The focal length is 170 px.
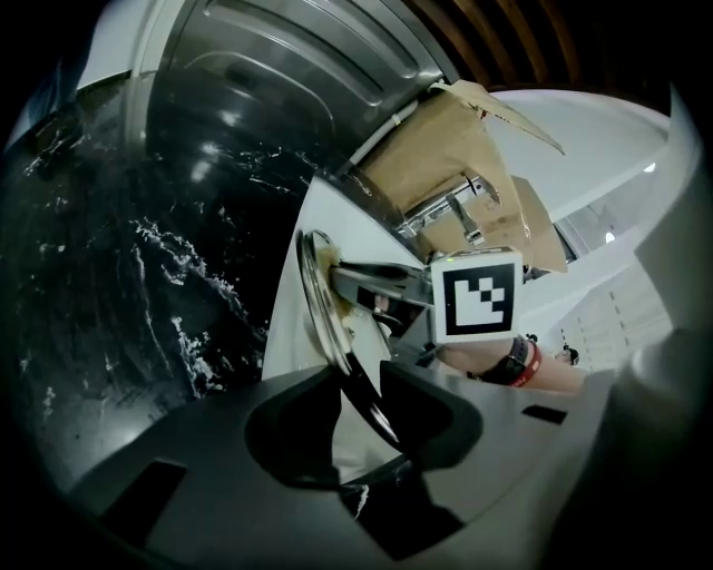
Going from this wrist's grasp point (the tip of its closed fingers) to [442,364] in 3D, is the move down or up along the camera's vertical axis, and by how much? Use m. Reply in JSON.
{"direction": "down", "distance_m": 0.031}

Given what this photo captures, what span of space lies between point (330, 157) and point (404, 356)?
11.10 inches

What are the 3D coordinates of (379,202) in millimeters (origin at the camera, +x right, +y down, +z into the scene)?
(40, -146, 281)

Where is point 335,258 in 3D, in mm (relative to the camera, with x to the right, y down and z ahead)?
(-27, -31, 208)

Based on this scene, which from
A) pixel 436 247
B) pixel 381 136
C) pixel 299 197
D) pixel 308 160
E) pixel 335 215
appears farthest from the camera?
pixel 436 247

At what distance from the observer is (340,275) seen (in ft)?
0.592

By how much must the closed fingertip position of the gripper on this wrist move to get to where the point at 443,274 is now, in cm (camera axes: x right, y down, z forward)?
(5.2, -6.0, -0.1)

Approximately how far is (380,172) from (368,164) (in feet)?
0.224

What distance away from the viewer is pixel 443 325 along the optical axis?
116 mm

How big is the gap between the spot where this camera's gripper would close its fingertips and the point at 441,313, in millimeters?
63

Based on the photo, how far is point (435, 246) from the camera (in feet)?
1.498

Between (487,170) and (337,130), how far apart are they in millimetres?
334

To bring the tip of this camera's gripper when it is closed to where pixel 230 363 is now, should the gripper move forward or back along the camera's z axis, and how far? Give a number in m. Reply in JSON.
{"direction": "back", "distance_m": 0.052}

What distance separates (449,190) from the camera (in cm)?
26.8

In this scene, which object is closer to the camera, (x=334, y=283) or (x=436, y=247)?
(x=334, y=283)

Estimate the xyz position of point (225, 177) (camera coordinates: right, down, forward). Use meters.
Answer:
(-0.090, -0.073, 0.086)

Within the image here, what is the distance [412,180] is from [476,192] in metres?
0.128

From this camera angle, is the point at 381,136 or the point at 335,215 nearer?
the point at 335,215

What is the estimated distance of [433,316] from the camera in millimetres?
120

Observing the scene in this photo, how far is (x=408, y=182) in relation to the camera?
315 millimetres

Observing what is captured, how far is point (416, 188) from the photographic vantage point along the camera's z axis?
0.320 metres

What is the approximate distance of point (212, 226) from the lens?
72 mm

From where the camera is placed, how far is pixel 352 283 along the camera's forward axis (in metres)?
0.172

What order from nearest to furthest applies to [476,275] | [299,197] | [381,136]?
[476,275], [299,197], [381,136]

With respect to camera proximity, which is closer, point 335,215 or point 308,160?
point 308,160

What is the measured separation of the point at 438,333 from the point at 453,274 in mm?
47
